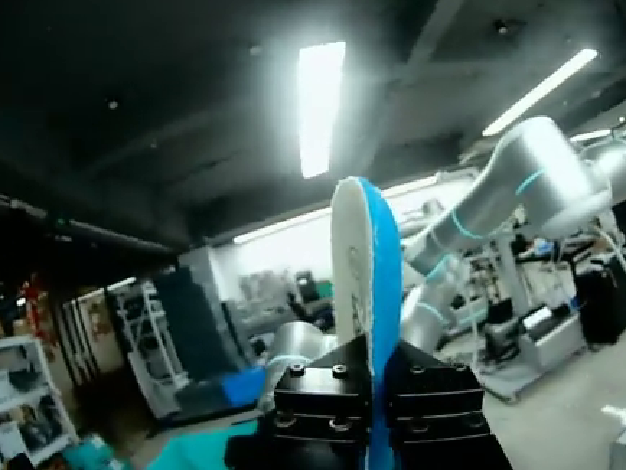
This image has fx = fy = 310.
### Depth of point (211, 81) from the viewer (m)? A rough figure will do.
roughly 2.5 m

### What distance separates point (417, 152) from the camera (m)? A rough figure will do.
roughly 4.7 m

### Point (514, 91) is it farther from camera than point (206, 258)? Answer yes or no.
no

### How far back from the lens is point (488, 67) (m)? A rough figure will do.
roughly 2.8 m

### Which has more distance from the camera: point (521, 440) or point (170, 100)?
point (170, 100)

